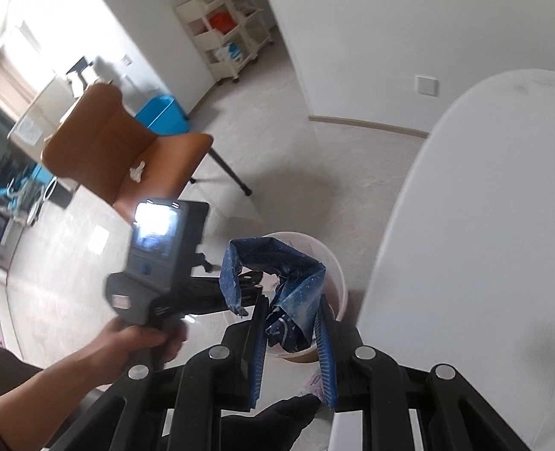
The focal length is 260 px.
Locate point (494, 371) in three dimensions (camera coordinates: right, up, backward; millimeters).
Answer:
(200, -134, -154)

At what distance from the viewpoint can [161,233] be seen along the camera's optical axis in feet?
0.73

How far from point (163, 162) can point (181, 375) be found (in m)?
1.04

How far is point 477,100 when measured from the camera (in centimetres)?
28.8

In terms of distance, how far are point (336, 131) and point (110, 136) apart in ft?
3.69

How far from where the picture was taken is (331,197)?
3.843 feet

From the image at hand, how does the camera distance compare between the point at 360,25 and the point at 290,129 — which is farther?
the point at 290,129

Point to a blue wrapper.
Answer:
(291, 294)

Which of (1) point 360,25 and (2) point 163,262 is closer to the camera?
(2) point 163,262

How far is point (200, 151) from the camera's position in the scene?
0.94m

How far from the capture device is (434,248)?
23.1 centimetres

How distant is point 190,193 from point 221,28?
4.372 ft

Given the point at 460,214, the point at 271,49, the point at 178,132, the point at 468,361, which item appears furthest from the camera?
the point at 271,49

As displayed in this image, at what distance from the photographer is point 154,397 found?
58 mm

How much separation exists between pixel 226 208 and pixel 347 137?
729mm

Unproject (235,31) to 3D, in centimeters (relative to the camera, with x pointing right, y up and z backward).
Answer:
(-35.7, 156.4, -170.3)

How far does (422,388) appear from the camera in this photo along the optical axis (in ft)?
0.19

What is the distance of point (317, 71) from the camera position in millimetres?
1108
